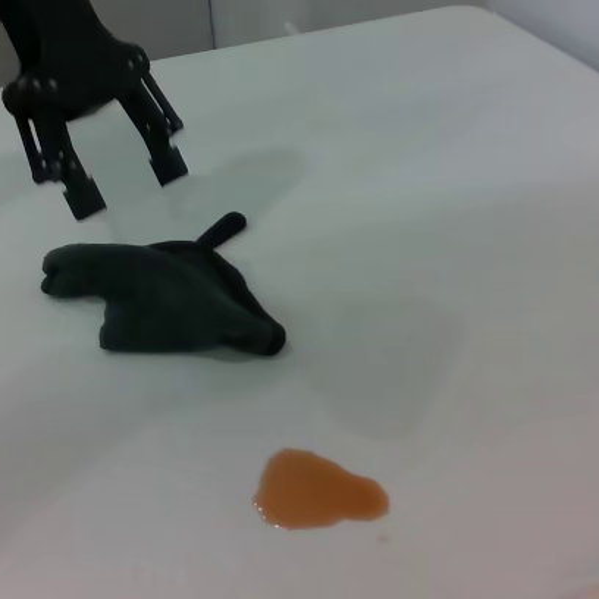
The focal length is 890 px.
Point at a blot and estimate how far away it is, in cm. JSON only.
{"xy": [317, 489], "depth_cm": 37.8}
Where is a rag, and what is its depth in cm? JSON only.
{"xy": [165, 298], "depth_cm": 44.8}
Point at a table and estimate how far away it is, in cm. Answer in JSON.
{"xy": [476, 188], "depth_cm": 57.1}
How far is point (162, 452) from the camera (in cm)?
39.9
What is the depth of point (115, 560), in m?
0.35
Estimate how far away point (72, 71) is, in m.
0.42
